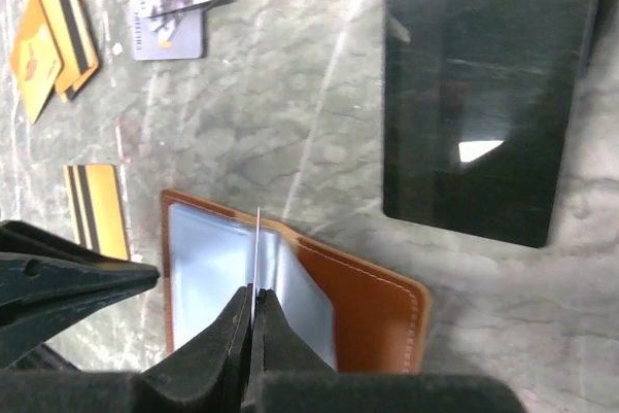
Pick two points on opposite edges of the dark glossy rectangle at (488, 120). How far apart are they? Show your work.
Real size ≈ 5.1 cm
Opposite edges: (384, 119), (566, 122)
Size in the image = √((566 − 384)² + (122 − 119)²) = 182 px
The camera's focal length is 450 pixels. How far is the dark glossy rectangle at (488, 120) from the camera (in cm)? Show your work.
Depth = focal length × real size ÷ size in the image = 450 × 5.1 ÷ 182 = 12.6 cm
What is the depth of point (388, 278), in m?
0.163
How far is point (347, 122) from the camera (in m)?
0.162
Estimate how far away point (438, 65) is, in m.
0.131
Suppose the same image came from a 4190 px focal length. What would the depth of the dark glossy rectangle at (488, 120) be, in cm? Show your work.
Depth = focal length × real size ÷ size in the image = 4190 × 5.1 ÷ 182 = 117.4 cm
